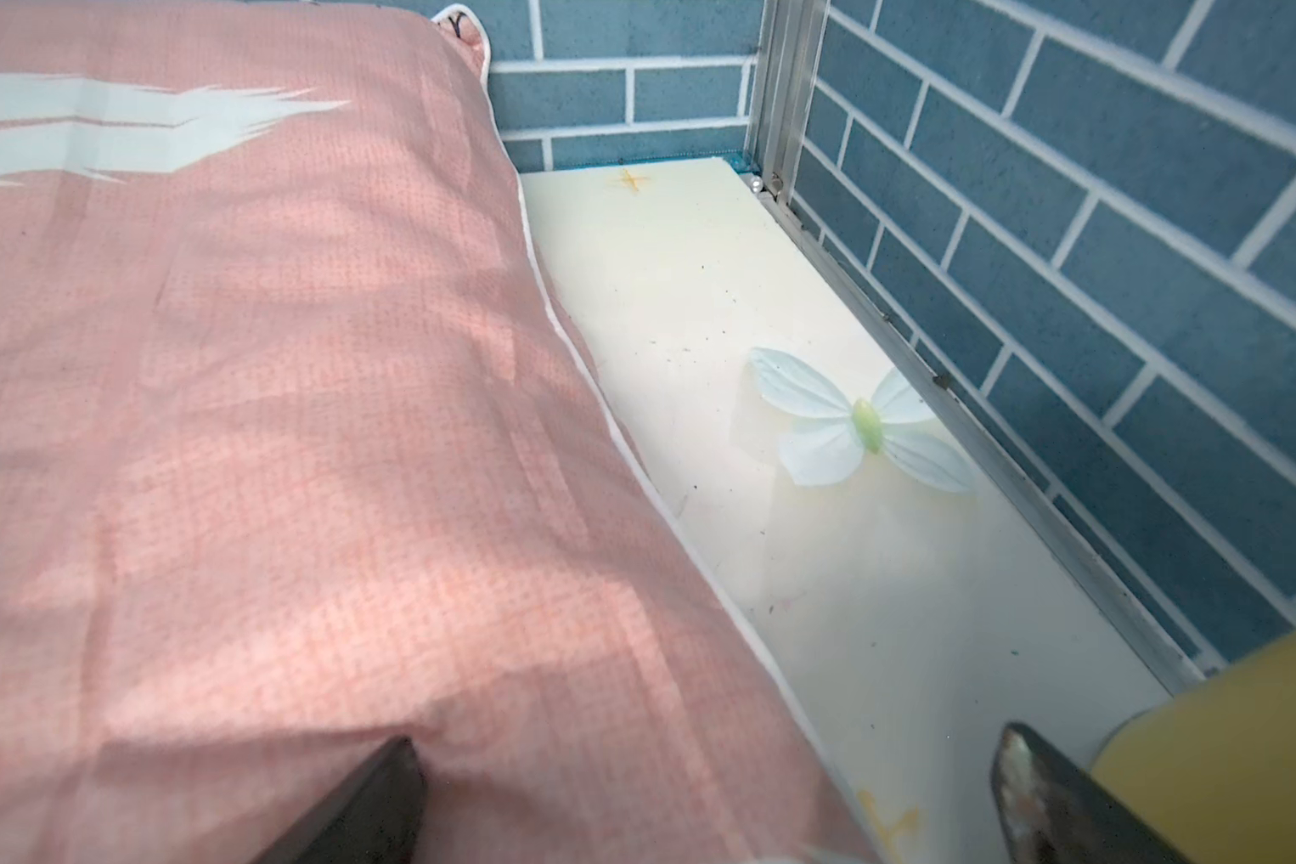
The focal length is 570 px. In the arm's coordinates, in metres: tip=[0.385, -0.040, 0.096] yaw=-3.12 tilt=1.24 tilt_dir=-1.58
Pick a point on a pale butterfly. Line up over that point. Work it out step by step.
Pale butterfly: pixel (840, 431)
Spot straight below the gripper: (685, 759)
Offset right in the image ~ 0.080 m
Offset up in the image ~ 0.159 m
Image right, in the arm's axes = (cos(yaw), sin(yaw)) = (cos(-3.12), sin(-3.12)) = (-1.000, -0.022)
Image up, in the arm's axes = (-sin(yaw), cos(yaw)) = (0.022, -1.000)
Move = offset right * image right + offset up * image up = 0.080 * (-1.000, -0.022) + 0.159 * (0.022, -1.000) = (-0.077, -0.161) m
New position = tip + move = (0.385, -0.040) + (-0.077, -0.161) = (0.308, -0.201) m
Distance to move = sqrt((-0.077)**2 + (-0.161)**2) = 0.178 m
Lined up to begin with (within 0.02 m)? 0.178 >= 0.02, so no
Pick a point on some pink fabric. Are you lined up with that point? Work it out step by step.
Pink fabric: pixel (262, 519)
Spot straight below the gripper: (685, 759)
Offset right in the image ~ -0.084 m
Offset up in the image ~ 0.034 m
Image right, in the arm's axes = (cos(yaw), sin(yaw)) = (cos(-3.12), sin(-3.12)) = (-1.000, -0.022)
Image up, in the arm's axes = (-sin(yaw), cos(yaw)) = (0.022, -1.000)
Move = offset right * image right + offset up * image up = -0.084 * (-1.000, -0.022) + 0.034 * (0.022, -1.000) = (0.085, -0.032) m
New position = tip + move = (0.385, -0.040) + (0.085, -0.032) = (0.470, -0.072) m
Distance to move = sqrt(0.085**2 + (-0.032)**2) = 0.091 m
Lined up (within 0.02 m)? 0.091 >= 0.02, so no
